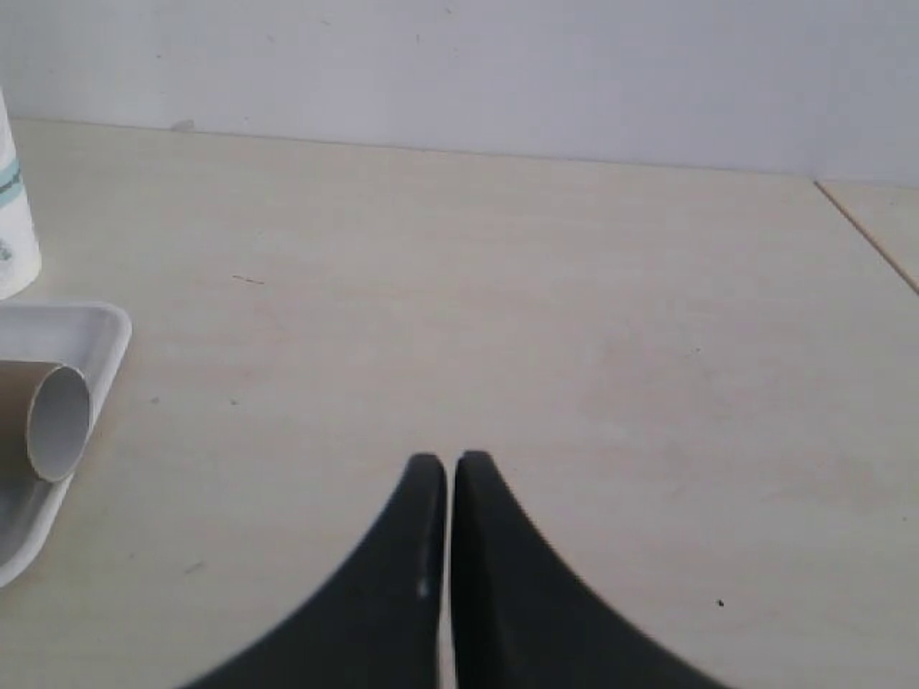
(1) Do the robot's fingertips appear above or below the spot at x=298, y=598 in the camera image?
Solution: Above.
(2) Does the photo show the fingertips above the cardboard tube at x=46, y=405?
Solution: No.
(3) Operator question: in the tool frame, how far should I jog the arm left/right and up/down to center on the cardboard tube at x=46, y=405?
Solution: Left by 0.17 metres / down by 0.07 metres.
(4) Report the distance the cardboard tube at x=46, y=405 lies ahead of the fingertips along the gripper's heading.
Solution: 0.18 metres.
